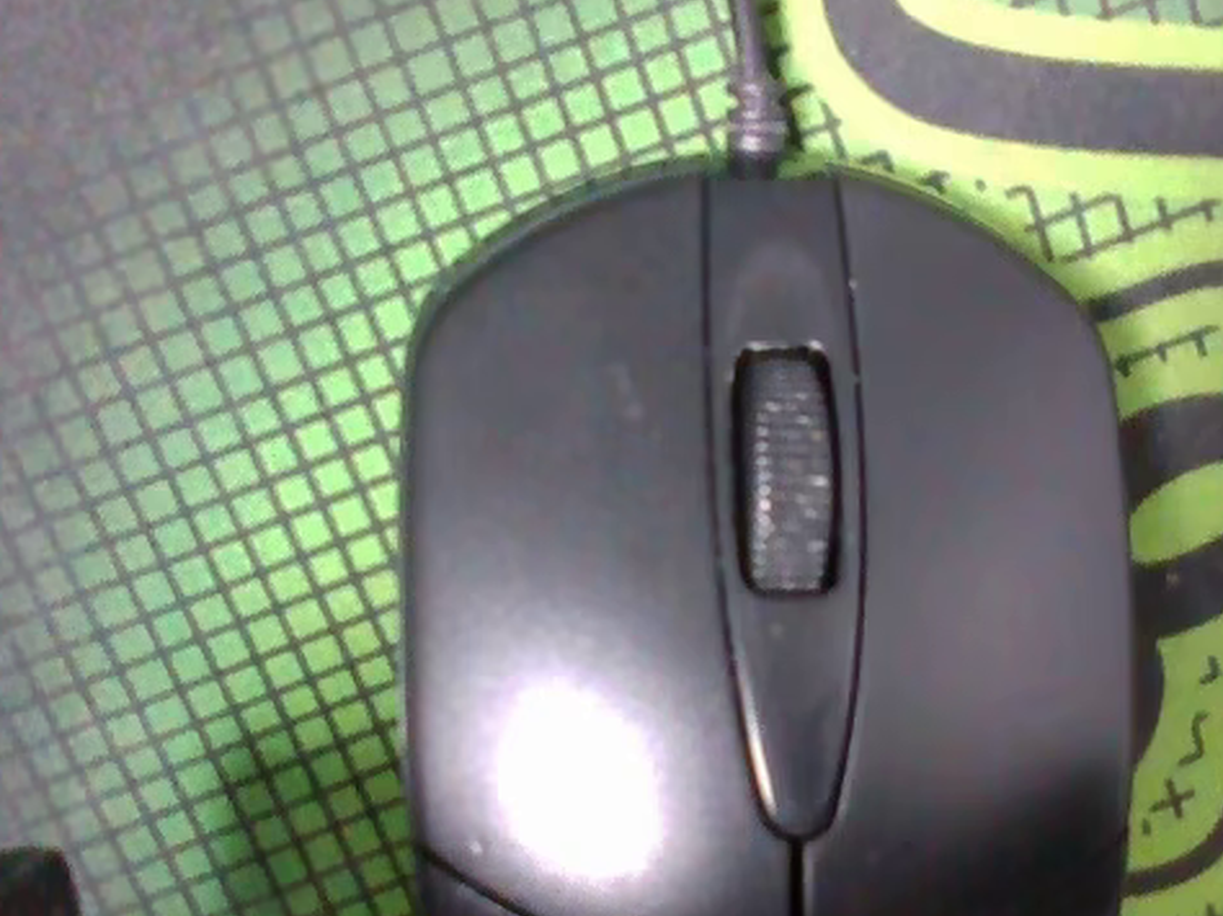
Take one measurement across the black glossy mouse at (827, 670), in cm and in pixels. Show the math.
Actual size ≈ 5.2 cm
Endpoints: (408, 670), (1131, 670)
Apparent size = 1131 - 408 = 723 px
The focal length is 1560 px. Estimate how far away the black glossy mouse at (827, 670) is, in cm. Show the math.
Depth = focal length · actual size / apparent size = 1560 · 5.2 / 723 = 11.2 cm
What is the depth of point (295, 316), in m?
0.131
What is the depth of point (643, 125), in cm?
12.9
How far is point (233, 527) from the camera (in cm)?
13.4
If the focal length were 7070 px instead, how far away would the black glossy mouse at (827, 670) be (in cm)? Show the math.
Depth = focal length · actual size / apparent size = 7070 · 5.2 / 723 = 50.8 cm
